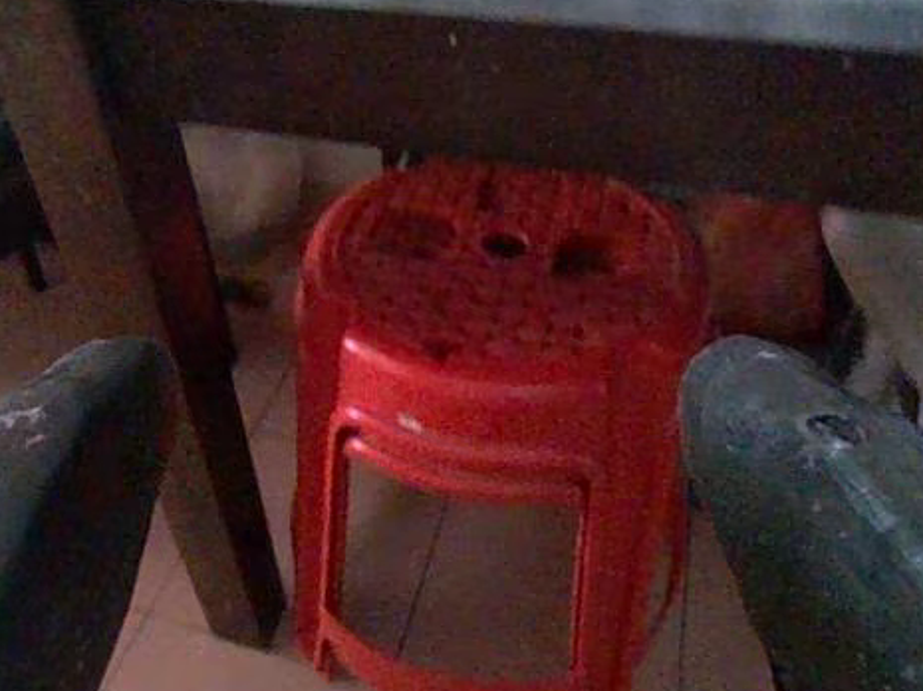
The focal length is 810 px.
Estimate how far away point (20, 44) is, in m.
0.377
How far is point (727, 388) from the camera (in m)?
0.091
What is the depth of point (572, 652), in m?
0.653
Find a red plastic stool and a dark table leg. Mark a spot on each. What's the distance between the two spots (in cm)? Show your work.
Red plastic stool: at (503, 320), depth ~ 51.5 cm
Dark table leg: at (114, 189), depth ~ 43.2 cm
Gap across the image ~ 22.9 cm
Depth gap = 51.5 - 43.2 = 8.3 cm
Total distance = sqrt(gap across the image**2 + depth gap**2) = sqrt(22.9**2 + 8.3**2) = 24.4 cm
